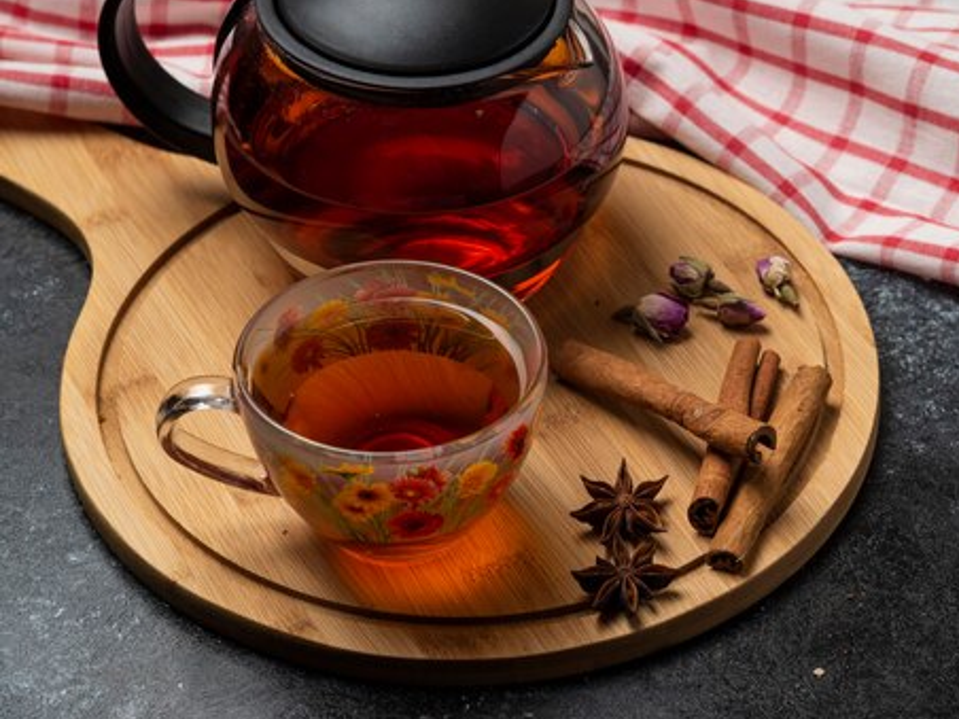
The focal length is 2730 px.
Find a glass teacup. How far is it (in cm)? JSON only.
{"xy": [378, 401], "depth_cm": 86.2}
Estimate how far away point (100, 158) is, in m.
1.00
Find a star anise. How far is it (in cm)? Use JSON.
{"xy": [624, 577], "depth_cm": 84.9}
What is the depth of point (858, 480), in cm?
90.6
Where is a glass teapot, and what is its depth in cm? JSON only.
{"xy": [391, 88], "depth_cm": 84.2}
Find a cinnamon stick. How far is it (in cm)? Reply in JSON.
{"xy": [660, 399], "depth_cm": 89.9}
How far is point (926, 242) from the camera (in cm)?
99.5
